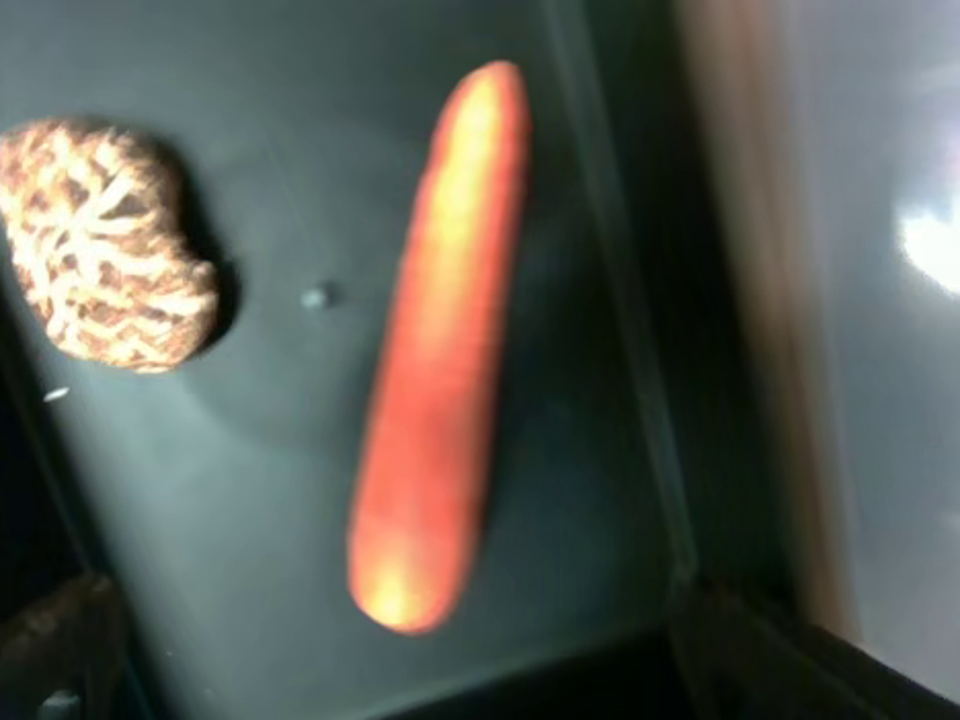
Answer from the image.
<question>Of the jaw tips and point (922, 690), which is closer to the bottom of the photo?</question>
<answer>point (922, 690)</answer>
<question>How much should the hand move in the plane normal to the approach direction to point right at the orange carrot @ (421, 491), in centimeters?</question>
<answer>right 0.6 / down 3.6</answer>
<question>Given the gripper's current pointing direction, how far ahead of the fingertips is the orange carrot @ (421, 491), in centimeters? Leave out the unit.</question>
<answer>7.6</answer>
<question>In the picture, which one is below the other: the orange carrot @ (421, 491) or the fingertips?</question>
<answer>the fingertips</answer>
